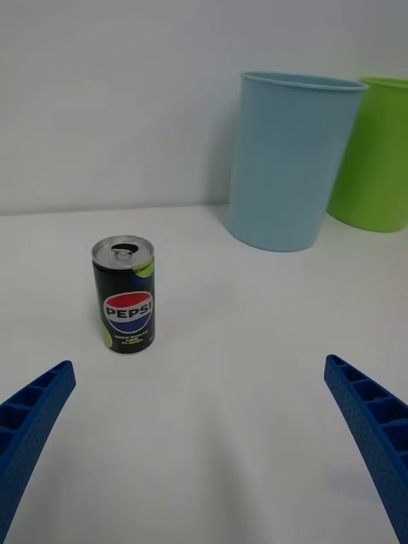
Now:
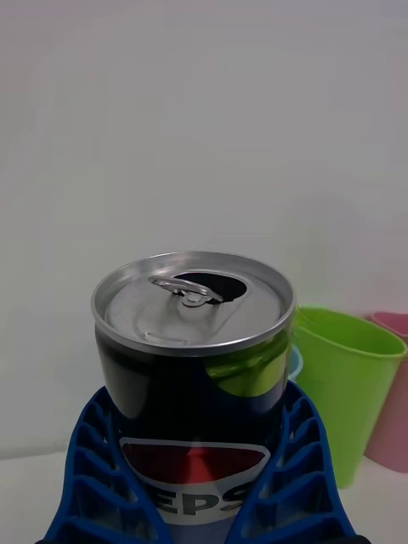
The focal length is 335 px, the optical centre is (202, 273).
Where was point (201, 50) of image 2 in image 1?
out of view
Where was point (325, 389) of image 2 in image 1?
[388, 132]
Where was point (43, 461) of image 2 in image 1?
[160, 208]
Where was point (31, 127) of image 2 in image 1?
out of view
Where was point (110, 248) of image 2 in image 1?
[197, 7]
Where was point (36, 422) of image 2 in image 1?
[152, 177]
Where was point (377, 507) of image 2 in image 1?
out of view
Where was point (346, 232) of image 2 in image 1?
out of view
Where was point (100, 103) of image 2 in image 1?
out of view
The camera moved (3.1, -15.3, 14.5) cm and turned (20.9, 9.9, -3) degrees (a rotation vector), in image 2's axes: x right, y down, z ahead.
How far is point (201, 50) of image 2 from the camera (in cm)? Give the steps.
In image 1: out of view, so can't triangulate
Depth ≈ 39.0 cm
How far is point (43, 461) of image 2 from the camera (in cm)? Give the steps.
In image 1: (160, 208)
Lens distortion: small
Corrected for the turn = (160, 208) rotated by (-20.9, -9.9, 3) degrees = (99, 328)
Parallax in y = 328 − 461 = -133 px
Pixels from centre = 328 − 273 = 55 px
Depth = (focal length × move down − pixels from centre × move ahead) ÷ parallax = (335 × (-15.3) − 55 × 14.5) ÷ (-133) = (-5125.5 − 797.5) ÷ (-133) = -5923 ÷ (-133) = 44.5 cm
